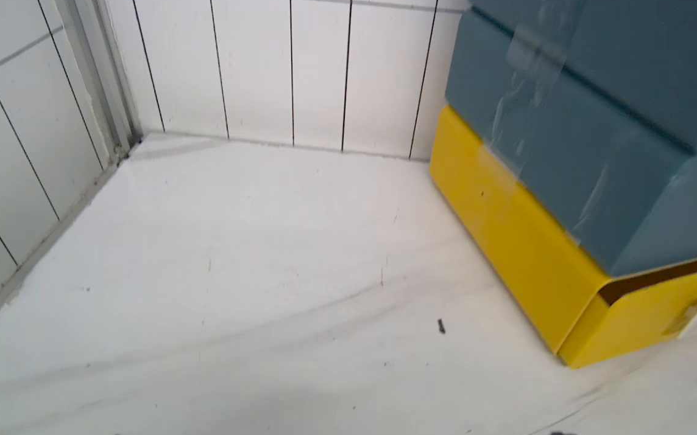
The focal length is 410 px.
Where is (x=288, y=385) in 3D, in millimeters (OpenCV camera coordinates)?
(-36, 95, 244)

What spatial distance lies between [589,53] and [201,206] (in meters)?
0.30

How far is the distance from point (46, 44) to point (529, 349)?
45.8 cm

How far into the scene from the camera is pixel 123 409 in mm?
225

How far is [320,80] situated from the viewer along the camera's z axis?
0.43m

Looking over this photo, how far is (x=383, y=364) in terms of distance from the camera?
26.1 cm

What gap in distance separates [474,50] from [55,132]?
0.38 meters

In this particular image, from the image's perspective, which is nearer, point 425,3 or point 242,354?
point 242,354

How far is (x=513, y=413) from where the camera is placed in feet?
0.81

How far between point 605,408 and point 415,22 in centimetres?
32.8

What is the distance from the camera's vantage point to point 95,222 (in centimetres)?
33.8

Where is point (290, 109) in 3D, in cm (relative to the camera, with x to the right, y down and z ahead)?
(-6.3, -11.1, 45.1)

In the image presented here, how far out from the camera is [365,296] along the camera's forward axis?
298mm

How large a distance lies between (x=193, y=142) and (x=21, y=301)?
21.6 cm

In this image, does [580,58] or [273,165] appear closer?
[580,58]

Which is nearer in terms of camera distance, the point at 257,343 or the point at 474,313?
the point at 257,343

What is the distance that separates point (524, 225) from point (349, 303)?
12.8 centimetres

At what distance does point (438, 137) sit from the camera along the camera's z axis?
0.38 m

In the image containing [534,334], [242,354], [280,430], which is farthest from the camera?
[534,334]

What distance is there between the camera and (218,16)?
39.8 centimetres

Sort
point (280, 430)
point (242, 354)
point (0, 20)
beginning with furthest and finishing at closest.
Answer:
point (0, 20)
point (242, 354)
point (280, 430)

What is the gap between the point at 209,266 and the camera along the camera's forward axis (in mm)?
307

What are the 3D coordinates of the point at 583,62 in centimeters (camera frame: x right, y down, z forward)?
(12.5, -7.7, 22.4)
